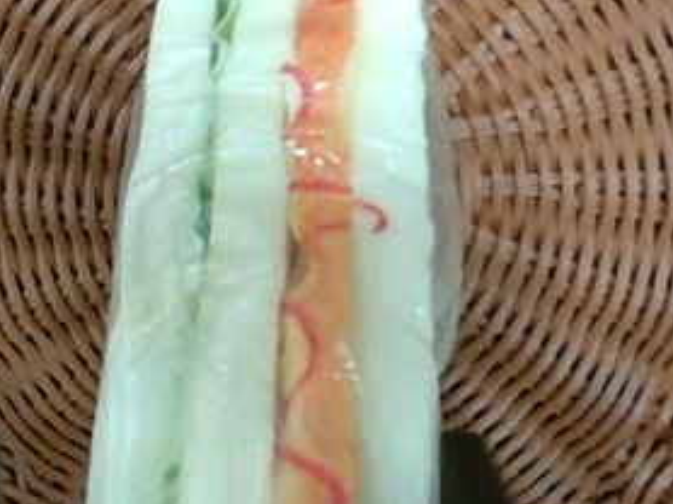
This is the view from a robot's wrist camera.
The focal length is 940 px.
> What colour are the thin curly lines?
The thin curly lines are pinkish red.
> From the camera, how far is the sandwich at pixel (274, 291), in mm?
137mm
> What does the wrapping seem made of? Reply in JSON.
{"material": "clear plastic"}
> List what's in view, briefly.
wrapped sandwich, woven wicker basket
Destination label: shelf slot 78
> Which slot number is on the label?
The label says slot 78.
